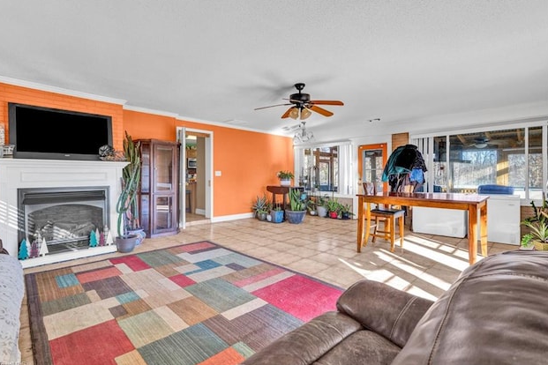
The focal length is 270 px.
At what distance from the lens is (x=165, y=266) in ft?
11.1

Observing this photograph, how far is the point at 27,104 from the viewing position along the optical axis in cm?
366

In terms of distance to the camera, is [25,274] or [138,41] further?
[25,274]

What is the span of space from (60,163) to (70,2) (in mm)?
2543

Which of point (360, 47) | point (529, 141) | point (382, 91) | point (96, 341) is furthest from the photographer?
point (529, 141)

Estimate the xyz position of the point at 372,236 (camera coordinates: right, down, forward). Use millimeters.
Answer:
(1648, 905, 4473)

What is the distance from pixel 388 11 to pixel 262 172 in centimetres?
575

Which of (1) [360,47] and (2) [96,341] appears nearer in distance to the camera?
(2) [96,341]

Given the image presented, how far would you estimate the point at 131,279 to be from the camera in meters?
2.98

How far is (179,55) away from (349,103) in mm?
3018

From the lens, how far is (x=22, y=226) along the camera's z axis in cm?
351

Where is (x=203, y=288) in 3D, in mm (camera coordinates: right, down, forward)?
(-728, 1093, 2738)

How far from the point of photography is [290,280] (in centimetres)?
293

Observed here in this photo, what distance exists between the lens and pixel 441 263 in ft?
11.7

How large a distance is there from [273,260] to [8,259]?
2.66 metres

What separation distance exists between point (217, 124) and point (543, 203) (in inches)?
248

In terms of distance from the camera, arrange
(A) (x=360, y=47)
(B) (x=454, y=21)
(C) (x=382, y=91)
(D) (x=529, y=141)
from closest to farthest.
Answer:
1. (B) (x=454, y=21)
2. (A) (x=360, y=47)
3. (C) (x=382, y=91)
4. (D) (x=529, y=141)

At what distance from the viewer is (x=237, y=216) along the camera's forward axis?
6961 mm

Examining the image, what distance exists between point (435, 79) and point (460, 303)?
385 cm

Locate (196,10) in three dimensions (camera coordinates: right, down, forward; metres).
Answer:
(-0.62, -1.37, 2.11)

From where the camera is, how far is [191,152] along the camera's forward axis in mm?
9571

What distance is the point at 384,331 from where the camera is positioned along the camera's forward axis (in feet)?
3.80
